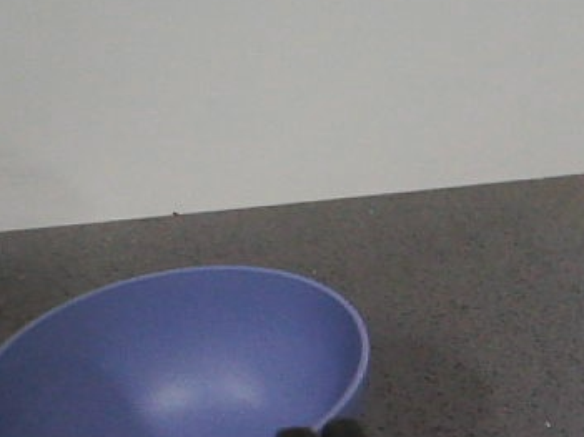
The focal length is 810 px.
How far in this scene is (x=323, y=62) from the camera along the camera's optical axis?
588mm

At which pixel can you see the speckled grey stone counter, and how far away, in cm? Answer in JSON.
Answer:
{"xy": [501, 314], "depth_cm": 45.4}

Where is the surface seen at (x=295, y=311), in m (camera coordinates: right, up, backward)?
(0.001, -0.042, -0.364)

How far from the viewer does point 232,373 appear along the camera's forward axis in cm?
37.7

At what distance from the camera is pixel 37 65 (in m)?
0.58

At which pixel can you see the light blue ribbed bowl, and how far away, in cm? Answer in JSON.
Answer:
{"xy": [170, 406], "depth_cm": 38.1}

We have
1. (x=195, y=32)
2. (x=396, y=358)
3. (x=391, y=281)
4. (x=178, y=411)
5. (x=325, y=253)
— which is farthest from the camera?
(x=195, y=32)

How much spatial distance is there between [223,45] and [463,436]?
1.096ft

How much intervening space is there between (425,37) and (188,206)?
0.22 m

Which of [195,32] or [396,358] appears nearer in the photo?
[396,358]

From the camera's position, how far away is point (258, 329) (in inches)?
14.74

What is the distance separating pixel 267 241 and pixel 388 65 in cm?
15.5

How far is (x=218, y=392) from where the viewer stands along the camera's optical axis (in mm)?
376

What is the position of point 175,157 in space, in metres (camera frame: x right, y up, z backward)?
(-0.086, 0.045, -0.613)

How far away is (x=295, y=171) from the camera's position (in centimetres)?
62.1

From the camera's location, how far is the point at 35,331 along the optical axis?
0.35 m

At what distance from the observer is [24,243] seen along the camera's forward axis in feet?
1.98

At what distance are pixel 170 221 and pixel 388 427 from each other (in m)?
0.29

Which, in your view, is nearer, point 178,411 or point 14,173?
point 178,411
